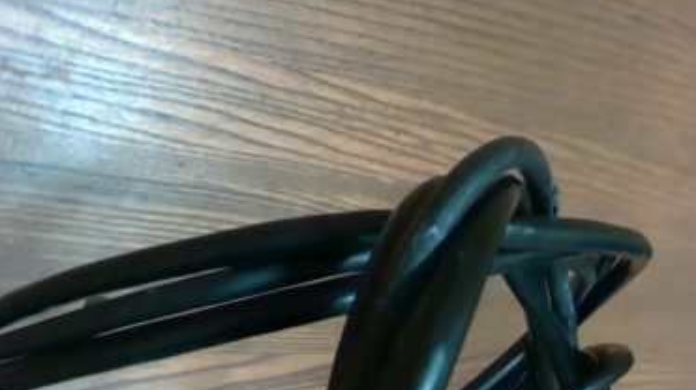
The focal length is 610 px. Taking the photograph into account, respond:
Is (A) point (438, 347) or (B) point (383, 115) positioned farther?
(B) point (383, 115)

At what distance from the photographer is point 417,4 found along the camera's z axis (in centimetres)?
38.8

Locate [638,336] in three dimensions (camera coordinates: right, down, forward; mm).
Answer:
(251, 123, 526)

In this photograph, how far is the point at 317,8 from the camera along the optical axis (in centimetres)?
35.2

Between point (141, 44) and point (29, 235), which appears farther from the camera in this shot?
point (141, 44)

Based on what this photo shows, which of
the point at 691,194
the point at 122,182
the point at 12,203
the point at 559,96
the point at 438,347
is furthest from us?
the point at 691,194

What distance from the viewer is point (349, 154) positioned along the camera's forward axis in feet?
1.202

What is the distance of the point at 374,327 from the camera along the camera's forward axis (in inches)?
2.70

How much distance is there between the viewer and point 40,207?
28.0 centimetres

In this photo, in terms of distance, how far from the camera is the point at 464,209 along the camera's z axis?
76 millimetres

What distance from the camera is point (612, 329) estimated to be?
0.507m

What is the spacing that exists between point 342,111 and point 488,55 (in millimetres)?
122

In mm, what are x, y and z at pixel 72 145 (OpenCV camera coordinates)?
(-131, -23, 287)

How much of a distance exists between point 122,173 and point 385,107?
16.1cm

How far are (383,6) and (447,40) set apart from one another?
5.2cm

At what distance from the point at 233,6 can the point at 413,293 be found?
0.287 m

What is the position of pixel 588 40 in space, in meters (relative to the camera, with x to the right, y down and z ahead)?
(0.180, -0.116, 0.471)

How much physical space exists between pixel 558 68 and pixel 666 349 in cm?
28.4

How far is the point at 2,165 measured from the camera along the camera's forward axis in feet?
0.891

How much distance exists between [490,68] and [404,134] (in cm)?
8.5

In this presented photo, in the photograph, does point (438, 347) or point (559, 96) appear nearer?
point (438, 347)

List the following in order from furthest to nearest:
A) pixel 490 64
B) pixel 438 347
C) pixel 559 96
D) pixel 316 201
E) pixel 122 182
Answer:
1. pixel 559 96
2. pixel 490 64
3. pixel 316 201
4. pixel 122 182
5. pixel 438 347

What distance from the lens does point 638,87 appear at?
50.6 cm
